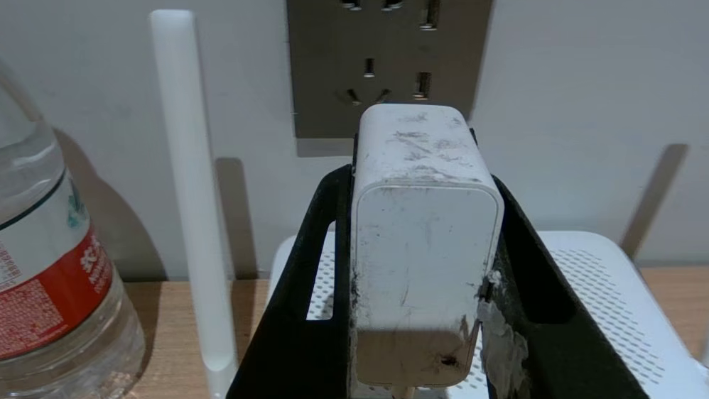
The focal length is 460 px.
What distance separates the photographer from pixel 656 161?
0.262 m

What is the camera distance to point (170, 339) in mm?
258

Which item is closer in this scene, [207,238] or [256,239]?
[207,238]

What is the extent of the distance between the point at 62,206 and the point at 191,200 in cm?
4.7

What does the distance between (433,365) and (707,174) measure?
26.4 cm

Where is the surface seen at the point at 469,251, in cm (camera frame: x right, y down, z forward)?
(2.3, 1.0, 9.0)

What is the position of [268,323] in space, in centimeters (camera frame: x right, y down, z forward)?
(-1.5, 2.1, 7.8)

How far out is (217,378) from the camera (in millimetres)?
214

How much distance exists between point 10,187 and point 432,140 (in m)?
0.143

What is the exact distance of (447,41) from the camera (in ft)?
0.675

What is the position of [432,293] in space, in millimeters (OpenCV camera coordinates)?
(16, 20, 95)

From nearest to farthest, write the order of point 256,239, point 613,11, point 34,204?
point 34,204 → point 613,11 → point 256,239

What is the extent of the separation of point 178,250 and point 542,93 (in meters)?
0.225

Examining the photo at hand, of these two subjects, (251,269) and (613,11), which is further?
(251,269)

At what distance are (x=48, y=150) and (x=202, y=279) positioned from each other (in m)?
0.073

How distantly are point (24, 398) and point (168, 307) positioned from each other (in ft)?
0.280

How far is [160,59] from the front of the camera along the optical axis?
157 millimetres

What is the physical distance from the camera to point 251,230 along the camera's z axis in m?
0.274

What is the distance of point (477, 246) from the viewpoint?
0.090 metres

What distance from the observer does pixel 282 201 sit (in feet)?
0.865

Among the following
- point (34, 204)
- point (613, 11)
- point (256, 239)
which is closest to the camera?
point (34, 204)

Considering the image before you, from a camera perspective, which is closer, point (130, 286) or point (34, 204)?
point (34, 204)

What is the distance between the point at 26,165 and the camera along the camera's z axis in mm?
161
